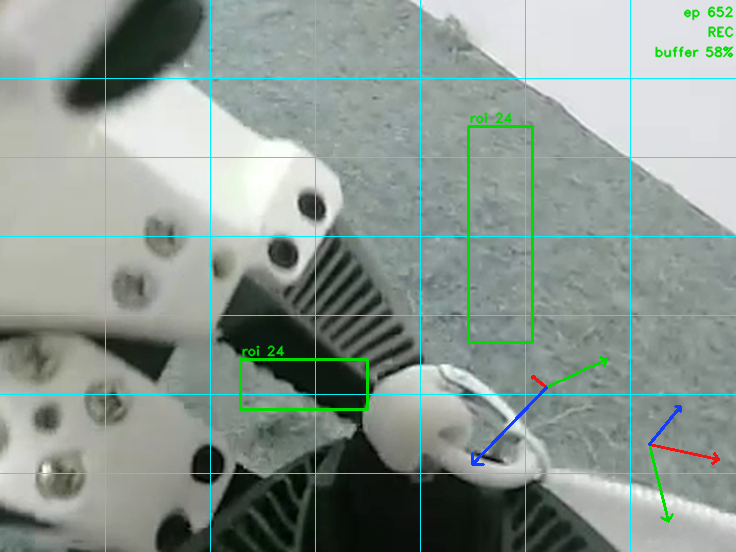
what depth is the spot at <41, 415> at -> ~113 mm
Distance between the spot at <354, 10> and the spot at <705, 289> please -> ~374 mm
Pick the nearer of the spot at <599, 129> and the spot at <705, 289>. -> the spot at <705, 289>
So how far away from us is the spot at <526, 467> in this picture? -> ~118 mm
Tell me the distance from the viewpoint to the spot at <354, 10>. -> ~712 mm
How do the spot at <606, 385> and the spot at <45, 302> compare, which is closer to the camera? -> the spot at <45, 302>
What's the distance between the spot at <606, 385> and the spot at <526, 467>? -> ~341 mm
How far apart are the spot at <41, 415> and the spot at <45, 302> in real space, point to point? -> ~16 mm
